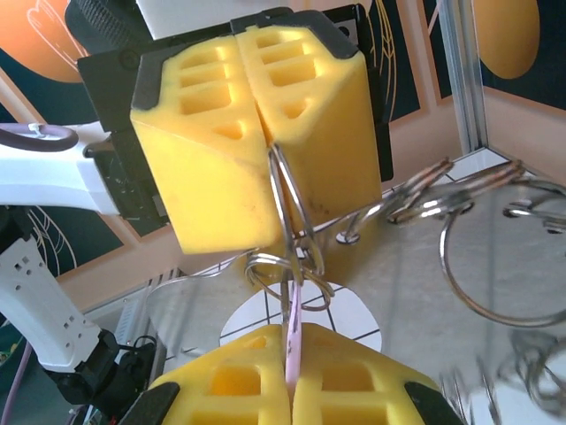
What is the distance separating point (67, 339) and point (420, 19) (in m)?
0.753

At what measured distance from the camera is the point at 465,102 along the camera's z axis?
688 millimetres

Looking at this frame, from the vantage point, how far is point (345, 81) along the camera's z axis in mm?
66

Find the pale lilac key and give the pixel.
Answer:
[294, 310]

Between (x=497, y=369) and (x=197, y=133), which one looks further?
(x=497, y=369)

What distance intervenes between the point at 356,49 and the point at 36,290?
465 millimetres

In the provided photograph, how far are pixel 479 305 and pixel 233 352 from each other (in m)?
0.460

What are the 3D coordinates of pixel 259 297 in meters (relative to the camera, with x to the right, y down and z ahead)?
(-0.042, 0.147, 0.629)

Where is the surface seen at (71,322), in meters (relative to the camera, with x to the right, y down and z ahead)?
(-0.276, 0.139, 0.452)

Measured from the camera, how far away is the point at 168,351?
2.022 ft

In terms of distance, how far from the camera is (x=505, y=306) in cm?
42.7

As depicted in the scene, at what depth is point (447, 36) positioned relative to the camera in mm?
633

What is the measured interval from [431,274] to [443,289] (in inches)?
1.39

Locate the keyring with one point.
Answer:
(286, 199)

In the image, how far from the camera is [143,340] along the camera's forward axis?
2.150ft

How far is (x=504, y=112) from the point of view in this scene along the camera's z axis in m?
0.629

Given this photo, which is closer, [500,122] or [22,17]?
[22,17]

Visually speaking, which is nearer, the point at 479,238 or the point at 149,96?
the point at 149,96

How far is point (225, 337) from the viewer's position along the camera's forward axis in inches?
23.06
